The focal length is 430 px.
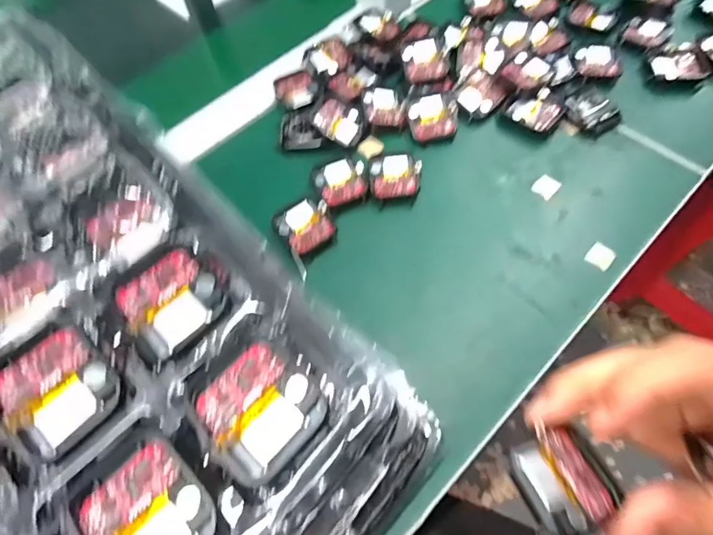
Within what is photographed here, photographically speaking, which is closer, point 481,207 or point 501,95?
point 481,207

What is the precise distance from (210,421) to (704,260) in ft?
4.436

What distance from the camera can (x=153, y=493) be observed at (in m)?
0.135

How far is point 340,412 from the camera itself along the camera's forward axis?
144mm

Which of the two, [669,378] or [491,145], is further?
[491,145]

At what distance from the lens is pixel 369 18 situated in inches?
15.82

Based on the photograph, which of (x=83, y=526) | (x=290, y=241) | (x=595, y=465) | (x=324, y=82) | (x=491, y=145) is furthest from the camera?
(x=324, y=82)

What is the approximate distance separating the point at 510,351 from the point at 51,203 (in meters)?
0.256

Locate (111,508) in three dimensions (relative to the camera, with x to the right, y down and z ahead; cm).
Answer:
(-7.7, 7.6, 13.4)

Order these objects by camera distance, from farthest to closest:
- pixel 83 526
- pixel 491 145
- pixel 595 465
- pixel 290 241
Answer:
pixel 491 145
pixel 290 241
pixel 595 465
pixel 83 526

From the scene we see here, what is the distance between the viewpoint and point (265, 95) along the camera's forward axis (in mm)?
371

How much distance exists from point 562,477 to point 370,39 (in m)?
0.376

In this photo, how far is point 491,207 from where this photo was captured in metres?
0.311

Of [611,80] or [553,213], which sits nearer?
[553,213]

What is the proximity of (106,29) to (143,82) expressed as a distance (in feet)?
0.288

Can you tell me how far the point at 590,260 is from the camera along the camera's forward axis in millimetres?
288

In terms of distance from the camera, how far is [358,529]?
0.183 m

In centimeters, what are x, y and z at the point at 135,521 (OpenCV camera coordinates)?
(-6.9, 7.9, 13.3)

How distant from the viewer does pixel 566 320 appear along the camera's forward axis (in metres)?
0.268

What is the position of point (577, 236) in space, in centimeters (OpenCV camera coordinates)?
(15.4, -2.2, 29.8)

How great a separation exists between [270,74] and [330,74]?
53 millimetres

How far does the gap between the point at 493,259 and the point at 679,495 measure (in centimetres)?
16.9

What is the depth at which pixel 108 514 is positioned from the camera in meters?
0.134
